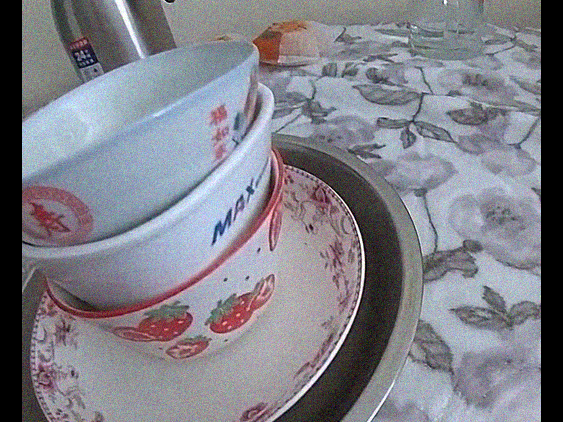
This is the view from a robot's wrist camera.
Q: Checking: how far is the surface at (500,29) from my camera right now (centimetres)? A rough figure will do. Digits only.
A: 49
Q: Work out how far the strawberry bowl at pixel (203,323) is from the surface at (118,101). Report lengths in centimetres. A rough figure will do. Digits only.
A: 11
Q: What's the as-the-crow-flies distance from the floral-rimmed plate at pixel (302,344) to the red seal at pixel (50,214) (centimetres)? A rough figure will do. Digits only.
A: 12
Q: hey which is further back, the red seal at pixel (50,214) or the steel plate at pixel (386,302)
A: steel plate
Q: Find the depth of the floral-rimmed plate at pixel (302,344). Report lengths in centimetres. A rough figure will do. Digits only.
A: 18
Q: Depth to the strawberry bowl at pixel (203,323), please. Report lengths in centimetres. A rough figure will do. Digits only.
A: 16
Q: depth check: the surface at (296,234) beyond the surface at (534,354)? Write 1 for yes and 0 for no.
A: 1
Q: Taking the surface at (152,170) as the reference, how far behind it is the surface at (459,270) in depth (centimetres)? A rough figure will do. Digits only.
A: 12
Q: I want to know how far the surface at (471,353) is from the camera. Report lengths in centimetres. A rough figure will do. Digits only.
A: 19
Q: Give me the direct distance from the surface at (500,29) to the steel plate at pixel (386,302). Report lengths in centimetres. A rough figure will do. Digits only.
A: 49
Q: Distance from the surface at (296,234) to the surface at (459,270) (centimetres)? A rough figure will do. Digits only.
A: 9
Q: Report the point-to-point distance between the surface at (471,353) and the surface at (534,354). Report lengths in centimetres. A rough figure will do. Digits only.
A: 3
